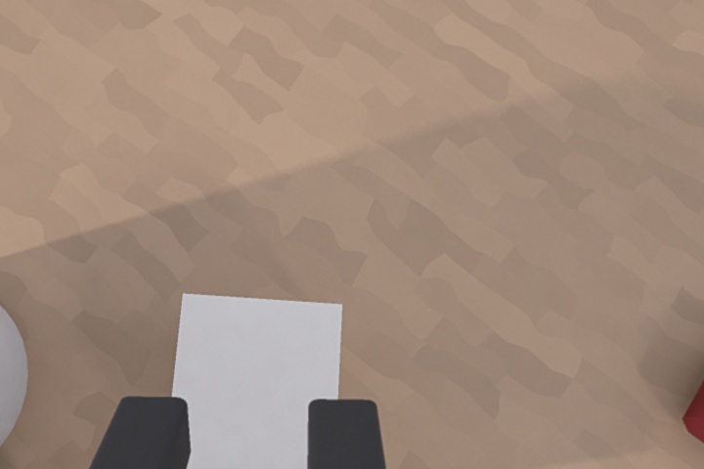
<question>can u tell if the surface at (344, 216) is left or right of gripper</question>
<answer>Right.</answer>
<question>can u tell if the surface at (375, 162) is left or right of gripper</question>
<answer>Right.</answer>
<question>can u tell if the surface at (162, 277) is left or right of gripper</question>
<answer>Left.</answer>
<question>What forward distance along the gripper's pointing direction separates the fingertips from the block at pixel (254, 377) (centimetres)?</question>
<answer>4.9cm.</answer>
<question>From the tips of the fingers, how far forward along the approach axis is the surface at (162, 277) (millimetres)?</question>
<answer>107mm.</answer>
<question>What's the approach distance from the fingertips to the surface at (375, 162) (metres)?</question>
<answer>0.134m.</answer>
